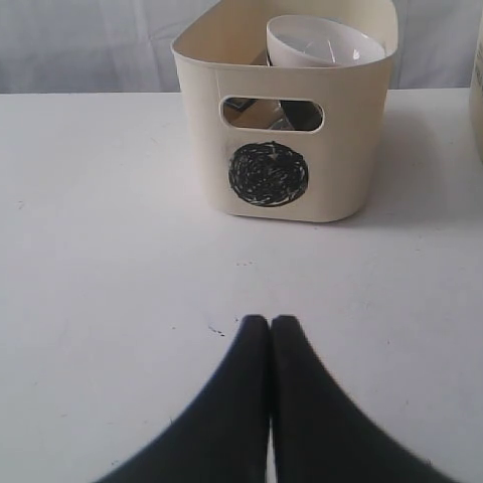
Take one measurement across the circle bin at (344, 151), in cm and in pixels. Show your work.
Physical size ≈ 15.3 cm
Edge pixels: (187, 111), (382, 111)
Size in the image = 382 − 187 = 195 px
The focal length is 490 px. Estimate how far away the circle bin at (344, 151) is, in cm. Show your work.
Distance = focal length × physical size / size in the image = 490 × 15.3 / 195 = 38.4 cm
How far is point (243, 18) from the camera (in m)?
0.539
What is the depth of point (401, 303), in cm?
35.6
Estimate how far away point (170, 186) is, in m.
0.498
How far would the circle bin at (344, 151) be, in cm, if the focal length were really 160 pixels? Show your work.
Distance = focal length × physical size / size in the image = 160 × 15.3 / 195 = 12.6 cm
